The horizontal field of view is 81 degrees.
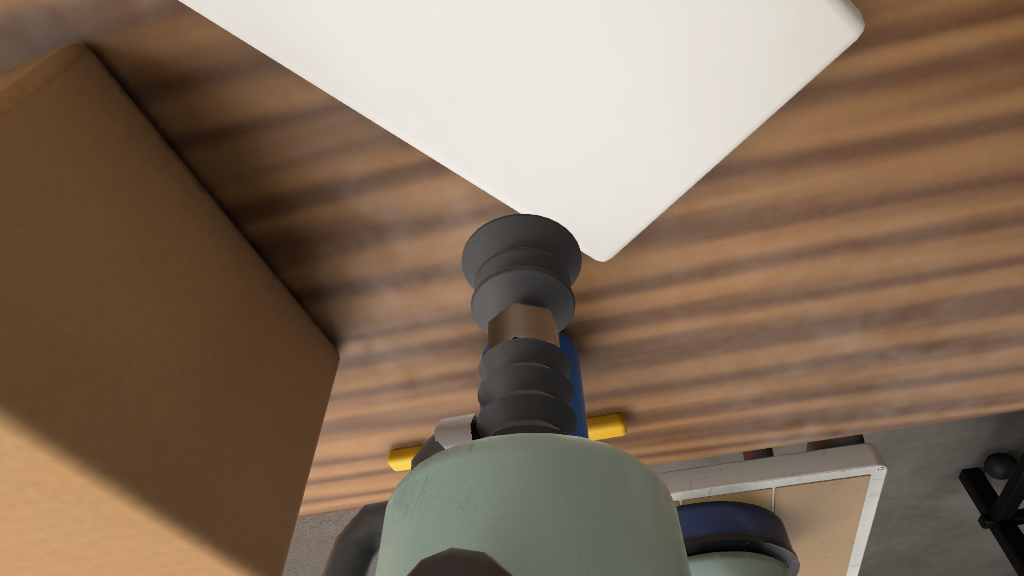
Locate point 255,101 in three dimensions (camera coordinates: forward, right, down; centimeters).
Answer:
(32.8, -14.0, -10.2)

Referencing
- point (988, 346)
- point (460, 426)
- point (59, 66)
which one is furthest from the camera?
point (988, 346)

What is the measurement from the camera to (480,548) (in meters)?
0.062

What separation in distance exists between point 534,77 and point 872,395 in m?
0.419

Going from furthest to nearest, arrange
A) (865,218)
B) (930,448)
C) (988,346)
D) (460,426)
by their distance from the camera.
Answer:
(930,448)
(988,346)
(865,218)
(460,426)

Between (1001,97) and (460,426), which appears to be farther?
(1001,97)

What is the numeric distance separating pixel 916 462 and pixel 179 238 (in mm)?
2787

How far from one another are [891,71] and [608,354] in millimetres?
260

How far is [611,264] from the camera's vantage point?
0.409 m

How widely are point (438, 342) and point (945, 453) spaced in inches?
102.58

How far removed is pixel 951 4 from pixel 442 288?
32.7 cm

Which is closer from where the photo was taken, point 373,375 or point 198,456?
point 198,456

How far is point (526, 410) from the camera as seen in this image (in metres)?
0.090

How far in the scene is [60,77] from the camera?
28.2 centimetres

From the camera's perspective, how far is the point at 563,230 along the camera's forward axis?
0.118 m

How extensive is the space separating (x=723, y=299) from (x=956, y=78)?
0.185 meters

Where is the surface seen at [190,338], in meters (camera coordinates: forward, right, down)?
(0.319, -0.171, 0.027)

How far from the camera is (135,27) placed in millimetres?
301

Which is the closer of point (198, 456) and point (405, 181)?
point (198, 456)

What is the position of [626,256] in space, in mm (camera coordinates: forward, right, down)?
(404, 77, -21)

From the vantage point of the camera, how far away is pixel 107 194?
0.955 ft

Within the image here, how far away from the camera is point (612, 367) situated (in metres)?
0.483

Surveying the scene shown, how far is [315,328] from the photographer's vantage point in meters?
0.437
